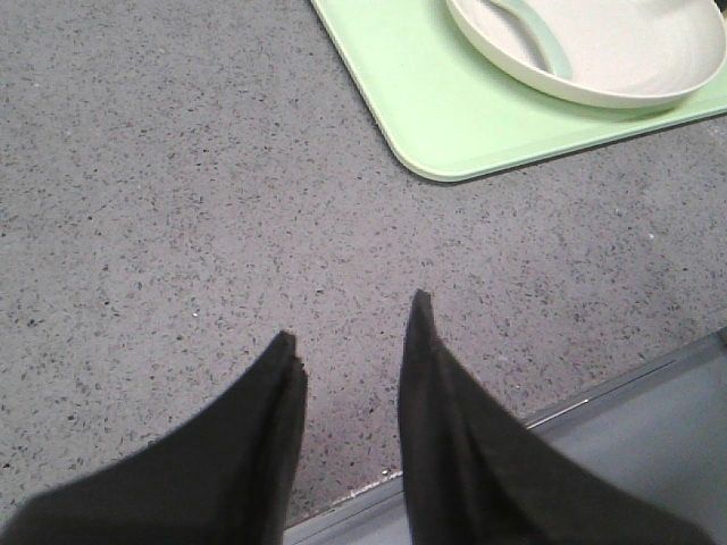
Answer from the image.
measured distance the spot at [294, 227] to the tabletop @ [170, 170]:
7.9 centimeters
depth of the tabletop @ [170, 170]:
32.1 centimeters
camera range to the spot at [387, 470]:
25.1 centimeters
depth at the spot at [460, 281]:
31.0 centimeters
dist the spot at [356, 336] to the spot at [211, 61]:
21.4 centimeters
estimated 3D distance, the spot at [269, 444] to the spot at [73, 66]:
34.6 centimeters
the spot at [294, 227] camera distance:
31.3 centimeters
